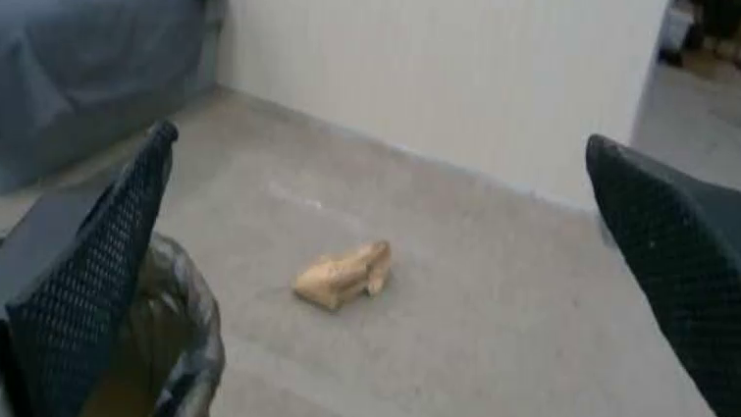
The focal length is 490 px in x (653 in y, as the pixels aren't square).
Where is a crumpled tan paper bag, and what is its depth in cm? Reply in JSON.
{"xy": [344, 273], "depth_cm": 84.6}
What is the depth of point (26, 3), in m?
0.852
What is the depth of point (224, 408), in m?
0.650
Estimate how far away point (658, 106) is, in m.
2.526
